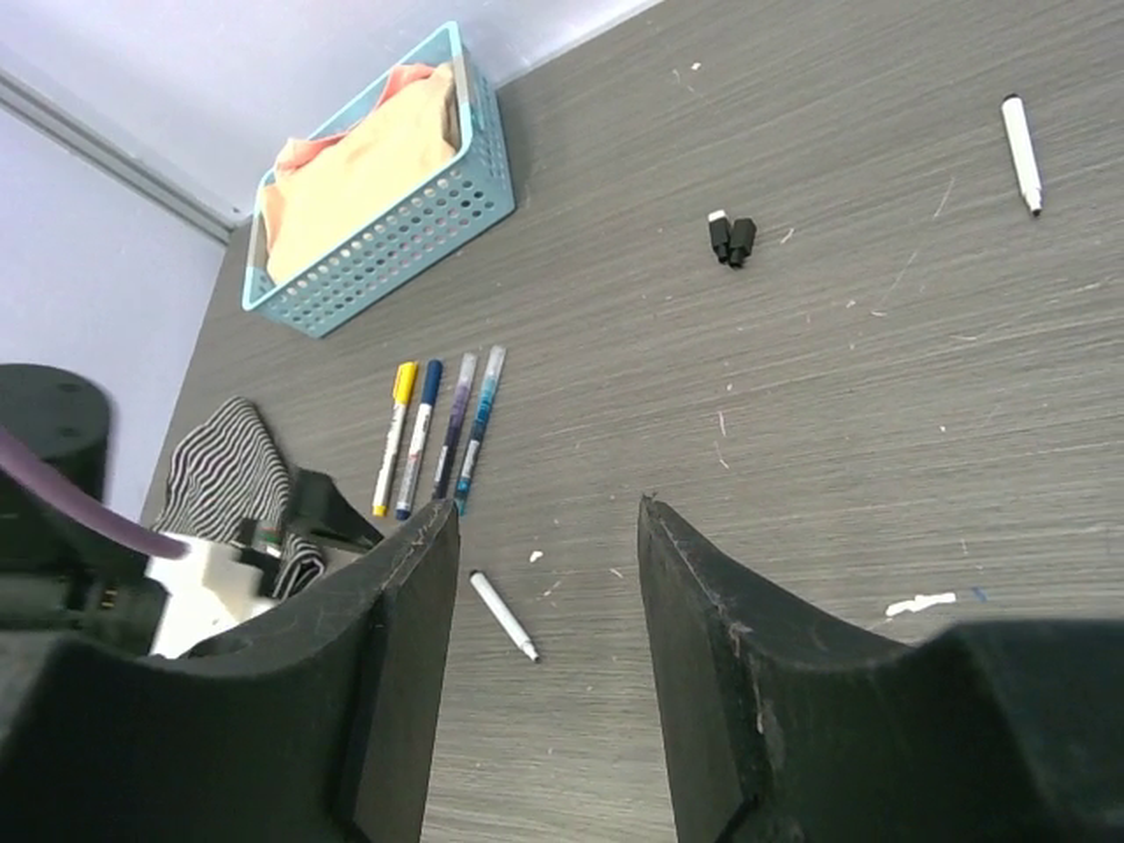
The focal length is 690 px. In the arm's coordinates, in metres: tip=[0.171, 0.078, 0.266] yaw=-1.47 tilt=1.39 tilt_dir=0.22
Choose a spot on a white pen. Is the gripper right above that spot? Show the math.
White pen: at (1012, 106)
Where the gripper would land: (833, 666)
Offset right in the picture ~ 0.157 m
Offset up in the picture ~ 0.294 m
Picture right, in the arm's axes = (cos(yaw), sin(yaw)) = (cos(-1.47), sin(-1.47)) = (0.101, -0.995)
Picture up, in the arm's axes = (-sin(yaw), cos(yaw)) = (0.995, 0.101)
Move = offset right * picture right + offset up * picture up = 0.157 * (0.101, -0.995) + 0.294 * (0.995, 0.101) = (0.308, -0.127) m
New position = tip + move = (0.171, 0.078) + (0.308, -0.127) = (0.479, -0.049) m
Length of the move = sqrt(0.308**2 + (-0.127)**2) = 0.333 m
Lined up (within 0.02 m)? 0.333 >= 0.02, so no
